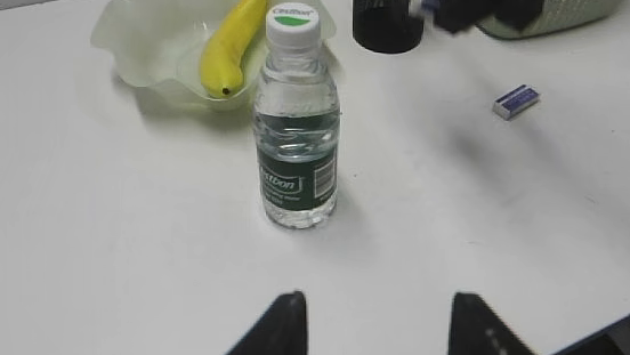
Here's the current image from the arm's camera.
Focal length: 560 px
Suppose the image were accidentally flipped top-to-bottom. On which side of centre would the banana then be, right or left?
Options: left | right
left
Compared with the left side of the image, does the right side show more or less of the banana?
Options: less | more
less
